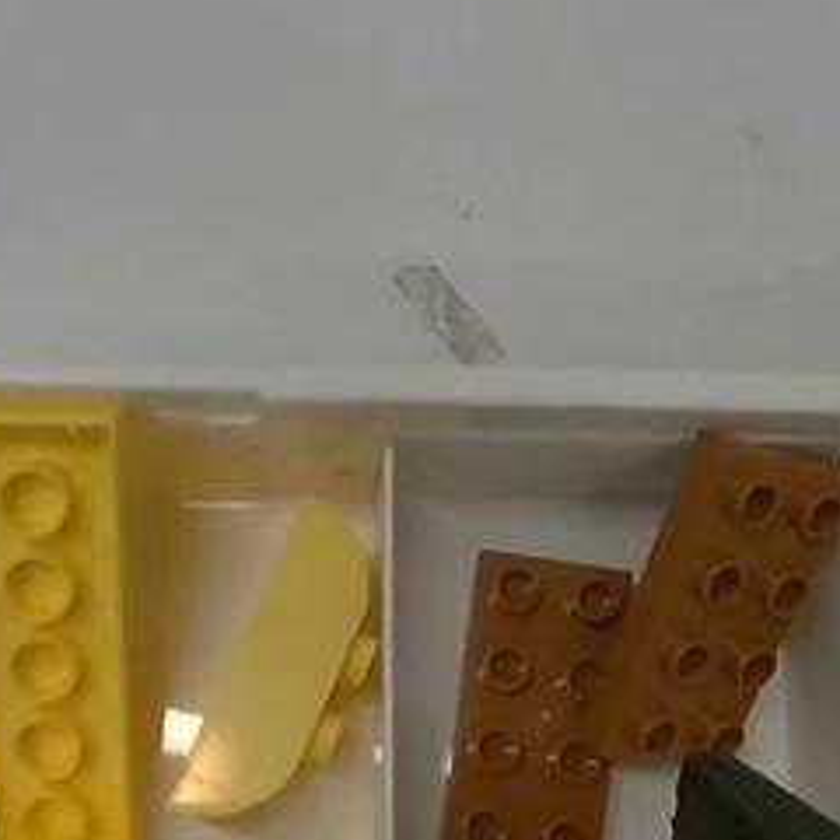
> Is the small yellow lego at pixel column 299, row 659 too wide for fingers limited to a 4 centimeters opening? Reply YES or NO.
NO
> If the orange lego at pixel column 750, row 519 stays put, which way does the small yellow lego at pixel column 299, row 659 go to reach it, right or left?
Right
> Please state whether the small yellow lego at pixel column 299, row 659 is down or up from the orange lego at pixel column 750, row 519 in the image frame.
Down
